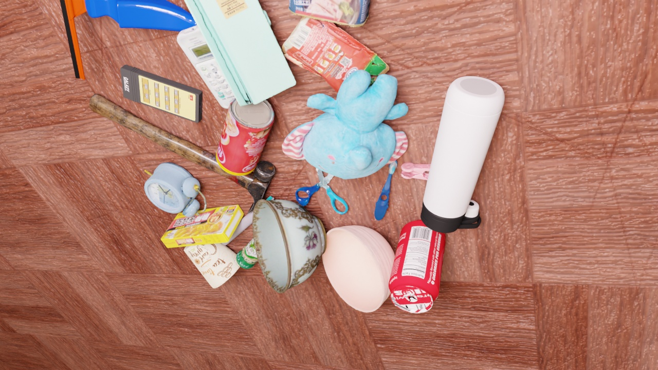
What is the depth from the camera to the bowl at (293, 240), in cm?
81.1
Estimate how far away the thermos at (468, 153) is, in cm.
64.2
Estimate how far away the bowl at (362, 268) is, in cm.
80.6
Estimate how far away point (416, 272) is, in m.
0.701
